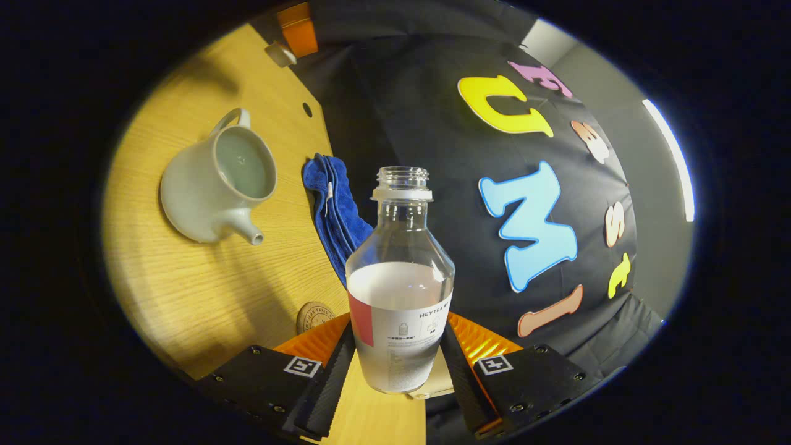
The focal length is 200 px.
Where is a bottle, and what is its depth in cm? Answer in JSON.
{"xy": [399, 264], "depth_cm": 9.1}
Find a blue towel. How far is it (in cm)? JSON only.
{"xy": [344, 230], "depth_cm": 29.3}
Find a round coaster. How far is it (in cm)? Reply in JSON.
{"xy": [314, 314], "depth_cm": 16.8}
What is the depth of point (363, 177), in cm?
48.4
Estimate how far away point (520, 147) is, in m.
0.433
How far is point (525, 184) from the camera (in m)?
0.430
